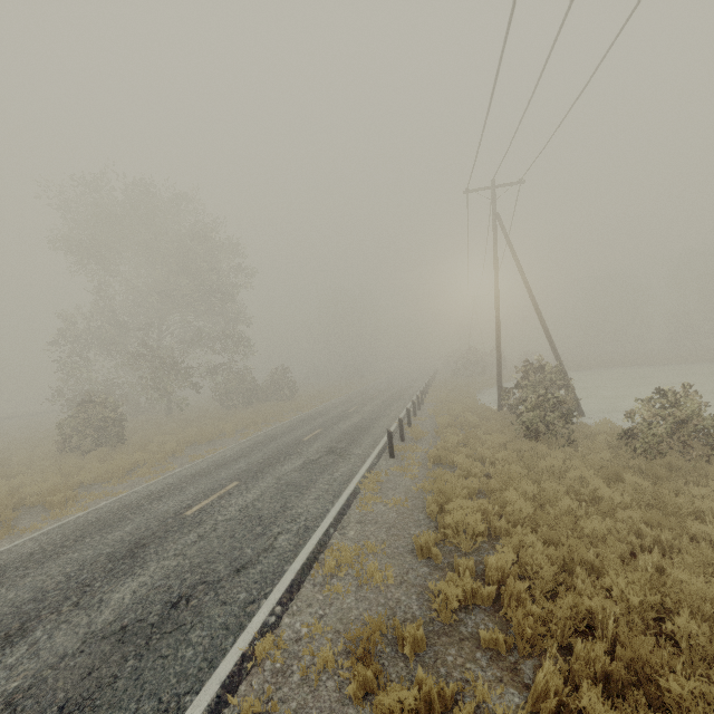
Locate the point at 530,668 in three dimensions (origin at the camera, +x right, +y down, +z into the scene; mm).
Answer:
(2041, 3668, 4199)

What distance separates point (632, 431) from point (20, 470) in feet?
74.5

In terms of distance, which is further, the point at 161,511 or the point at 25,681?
the point at 161,511

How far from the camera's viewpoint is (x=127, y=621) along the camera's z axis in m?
5.19

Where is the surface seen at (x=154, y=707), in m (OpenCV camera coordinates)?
(-2.20, 3.81, 3.88)

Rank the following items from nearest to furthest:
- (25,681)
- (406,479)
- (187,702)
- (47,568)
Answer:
(187,702) < (25,681) < (47,568) < (406,479)

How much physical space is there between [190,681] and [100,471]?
11918 millimetres

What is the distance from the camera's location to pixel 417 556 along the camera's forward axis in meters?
6.46

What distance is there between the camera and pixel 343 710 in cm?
386

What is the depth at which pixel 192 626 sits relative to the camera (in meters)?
5.04

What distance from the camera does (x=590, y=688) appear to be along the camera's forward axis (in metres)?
3.79

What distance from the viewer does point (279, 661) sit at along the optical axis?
4492mm

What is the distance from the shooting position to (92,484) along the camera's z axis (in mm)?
13188

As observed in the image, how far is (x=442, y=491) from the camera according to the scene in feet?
27.1

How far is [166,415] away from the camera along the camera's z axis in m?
29.3

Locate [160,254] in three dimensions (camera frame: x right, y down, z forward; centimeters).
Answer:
(-1511, -783, 2739)

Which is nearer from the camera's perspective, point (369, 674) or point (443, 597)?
point (369, 674)

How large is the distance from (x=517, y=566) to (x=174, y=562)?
602 cm

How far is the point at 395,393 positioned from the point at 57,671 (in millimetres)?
27984

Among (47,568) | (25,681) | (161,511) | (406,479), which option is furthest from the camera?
(406,479)

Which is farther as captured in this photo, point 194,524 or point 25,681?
point 194,524

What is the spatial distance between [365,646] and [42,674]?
3.96m

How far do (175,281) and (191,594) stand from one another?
81.0ft
